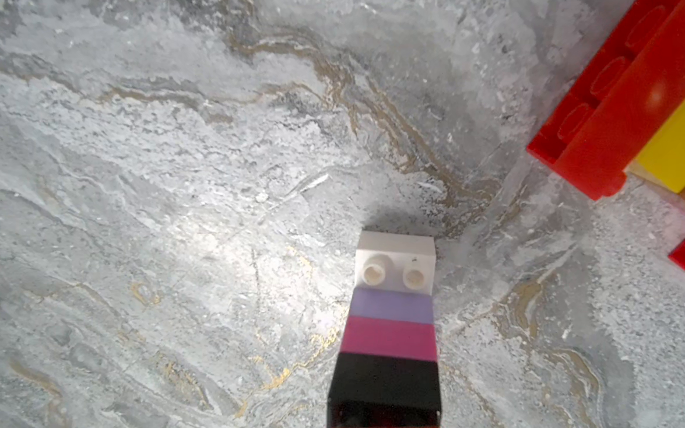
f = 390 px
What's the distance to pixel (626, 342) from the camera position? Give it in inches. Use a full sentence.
The camera sees pixel (626, 342) at a depth of 6.5 inches.
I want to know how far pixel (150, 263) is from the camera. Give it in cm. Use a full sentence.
The z-distance from the camera to pixel (150, 263) is 18.9 centimetres.
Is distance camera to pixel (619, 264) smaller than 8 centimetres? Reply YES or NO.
NO.
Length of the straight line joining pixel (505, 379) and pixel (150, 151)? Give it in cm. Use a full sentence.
Measured point to point, pixel (505, 379) and pixel (150, 151) are 18.6 centimetres apart.
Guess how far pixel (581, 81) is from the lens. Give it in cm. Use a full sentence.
Pixel (581, 81) is at a depth of 13.5 centimetres.
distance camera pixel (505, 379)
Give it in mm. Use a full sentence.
Pixel (505, 379) sits 180 millimetres from the camera.
